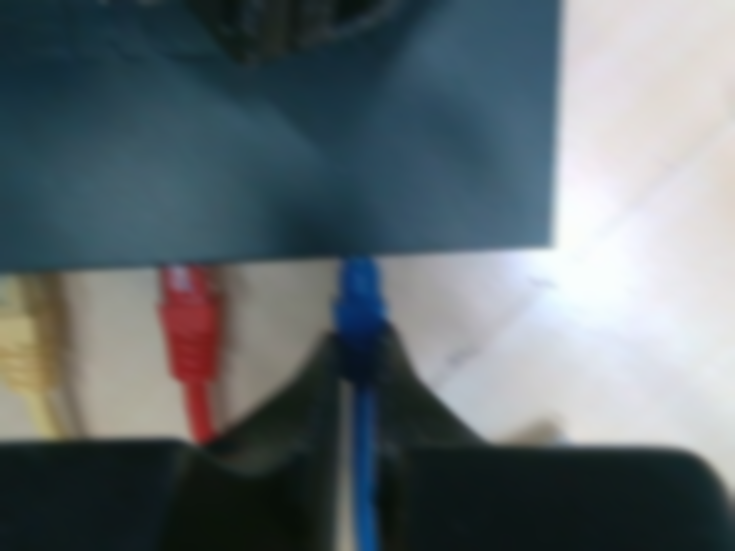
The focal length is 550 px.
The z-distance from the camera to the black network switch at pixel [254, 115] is 11.9 centimetres.
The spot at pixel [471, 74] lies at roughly 11.8 centimetres from the camera.
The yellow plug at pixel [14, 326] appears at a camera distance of 13.9 centimetres.
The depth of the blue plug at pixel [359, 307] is 14.0 centimetres.
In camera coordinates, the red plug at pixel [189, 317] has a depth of 14.1 centimetres.
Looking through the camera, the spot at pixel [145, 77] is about 11.7 centimetres away.
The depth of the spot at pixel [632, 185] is 14.9 centimetres.
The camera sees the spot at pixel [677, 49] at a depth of 13.9 centimetres.
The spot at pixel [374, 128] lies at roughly 12.1 centimetres from the camera.
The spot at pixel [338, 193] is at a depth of 12.4 centimetres.
